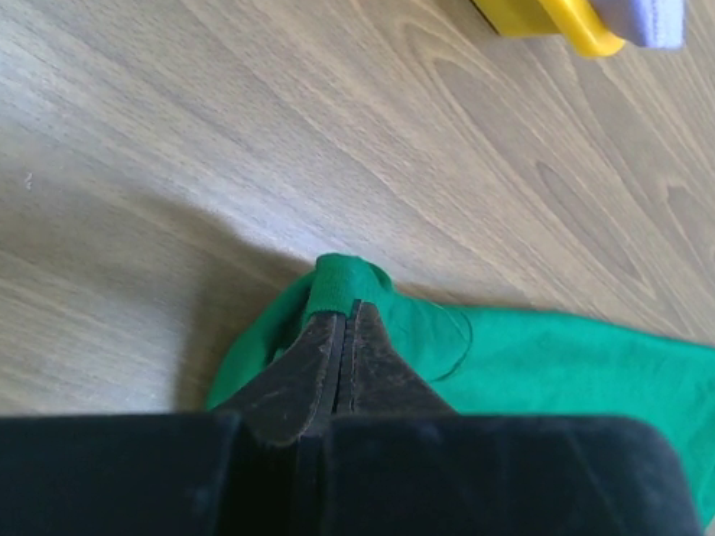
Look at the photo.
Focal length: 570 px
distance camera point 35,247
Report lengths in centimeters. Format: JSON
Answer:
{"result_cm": 18.8}
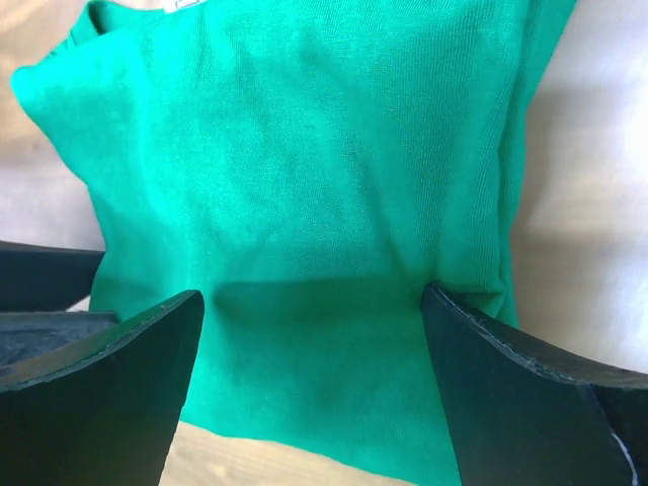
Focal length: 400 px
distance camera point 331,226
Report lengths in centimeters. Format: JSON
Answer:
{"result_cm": 14.2}
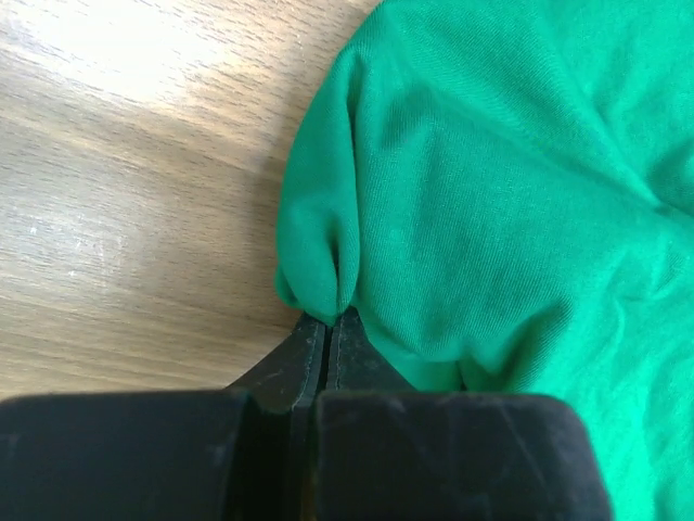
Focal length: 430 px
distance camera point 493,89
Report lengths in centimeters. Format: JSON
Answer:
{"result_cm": 14.0}
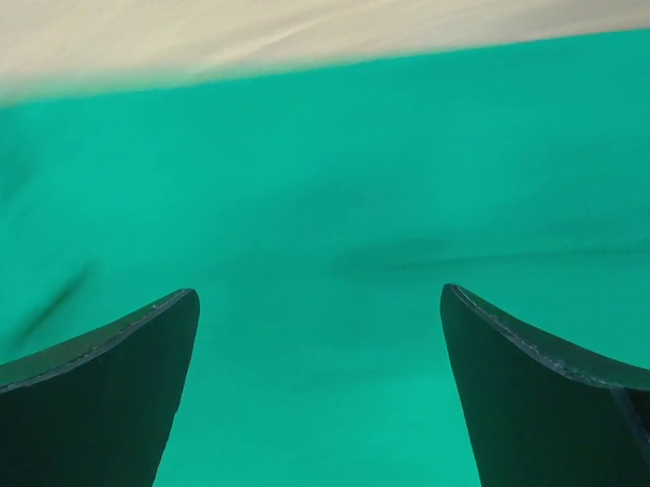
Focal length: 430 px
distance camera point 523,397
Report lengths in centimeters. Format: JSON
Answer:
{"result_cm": 8.4}
